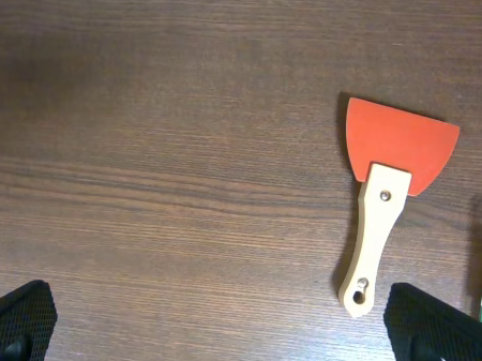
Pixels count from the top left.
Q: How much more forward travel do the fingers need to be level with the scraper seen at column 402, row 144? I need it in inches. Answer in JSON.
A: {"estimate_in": 8.4}
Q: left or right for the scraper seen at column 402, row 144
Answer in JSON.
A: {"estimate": "right"}
